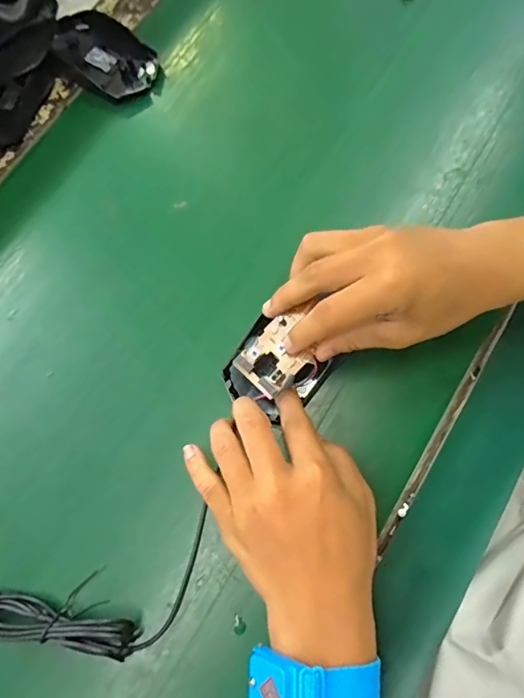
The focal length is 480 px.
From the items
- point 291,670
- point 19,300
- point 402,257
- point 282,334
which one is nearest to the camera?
point 291,670

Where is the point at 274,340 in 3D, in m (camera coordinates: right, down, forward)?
(0.009, -0.005, 0.319)

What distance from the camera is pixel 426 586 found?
29.1 cm

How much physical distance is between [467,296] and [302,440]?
0.416ft

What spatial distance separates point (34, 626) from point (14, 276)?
0.824 ft

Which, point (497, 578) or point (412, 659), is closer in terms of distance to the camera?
point (412, 659)

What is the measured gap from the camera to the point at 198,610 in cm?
29.8

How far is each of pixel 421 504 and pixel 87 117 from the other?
41.1 centimetres

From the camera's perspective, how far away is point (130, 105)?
42.2cm

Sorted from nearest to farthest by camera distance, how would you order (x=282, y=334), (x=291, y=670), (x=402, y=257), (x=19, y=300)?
(x=291, y=670) → (x=402, y=257) → (x=282, y=334) → (x=19, y=300)

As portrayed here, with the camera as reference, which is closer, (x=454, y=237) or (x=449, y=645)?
(x=454, y=237)

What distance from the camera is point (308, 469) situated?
0.27 meters

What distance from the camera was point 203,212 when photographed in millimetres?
458

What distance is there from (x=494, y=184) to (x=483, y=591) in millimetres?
332

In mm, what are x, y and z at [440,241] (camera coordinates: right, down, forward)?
(101, -61, 274)

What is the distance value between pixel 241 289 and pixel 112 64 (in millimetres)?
229

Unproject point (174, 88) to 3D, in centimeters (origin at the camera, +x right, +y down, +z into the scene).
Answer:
(-7.8, -23.1, 43.3)

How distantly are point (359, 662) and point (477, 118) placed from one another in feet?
1.33

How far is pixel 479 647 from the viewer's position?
0.37m

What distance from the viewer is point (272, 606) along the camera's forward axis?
258mm

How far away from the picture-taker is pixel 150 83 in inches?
16.90

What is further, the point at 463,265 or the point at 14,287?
the point at 14,287

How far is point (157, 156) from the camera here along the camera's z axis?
437 millimetres
